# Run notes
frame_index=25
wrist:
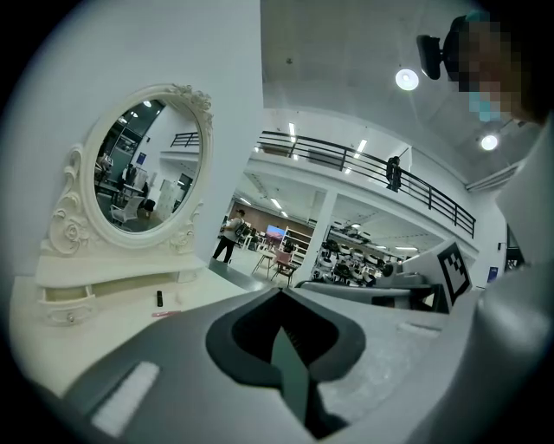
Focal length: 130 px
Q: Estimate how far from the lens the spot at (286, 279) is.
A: about 3.70 metres
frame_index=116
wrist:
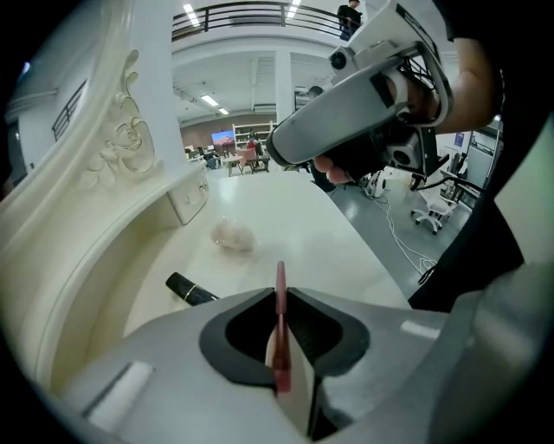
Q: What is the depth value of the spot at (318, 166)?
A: about 0.11 metres
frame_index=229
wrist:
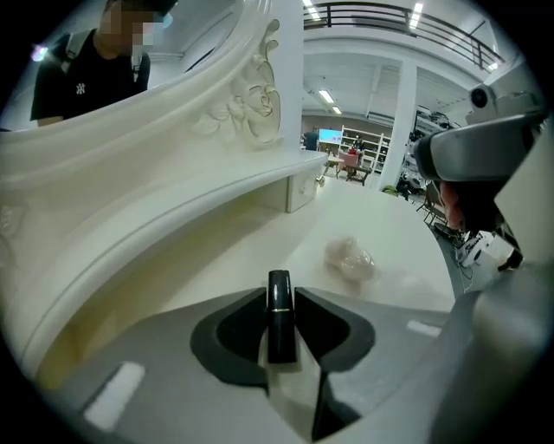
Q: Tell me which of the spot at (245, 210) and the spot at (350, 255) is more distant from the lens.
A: the spot at (245, 210)
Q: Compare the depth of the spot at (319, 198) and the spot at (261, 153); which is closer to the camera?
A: the spot at (261, 153)
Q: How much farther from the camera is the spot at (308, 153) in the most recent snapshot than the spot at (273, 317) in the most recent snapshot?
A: about 0.18 metres
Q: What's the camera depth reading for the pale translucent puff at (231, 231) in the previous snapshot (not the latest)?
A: about 0.15 metres
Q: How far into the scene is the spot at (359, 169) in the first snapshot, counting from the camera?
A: about 2.66 metres
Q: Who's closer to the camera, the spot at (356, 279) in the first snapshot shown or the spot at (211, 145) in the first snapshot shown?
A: the spot at (211, 145) in the first snapshot shown
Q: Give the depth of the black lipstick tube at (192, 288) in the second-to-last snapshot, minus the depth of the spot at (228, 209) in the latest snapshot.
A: -0.13 metres
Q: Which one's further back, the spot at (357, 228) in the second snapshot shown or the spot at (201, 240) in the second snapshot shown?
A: the spot at (357, 228) in the second snapshot shown
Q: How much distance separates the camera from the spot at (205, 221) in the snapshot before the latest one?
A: about 0.23 metres
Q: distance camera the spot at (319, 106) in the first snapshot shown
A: about 2.80 metres
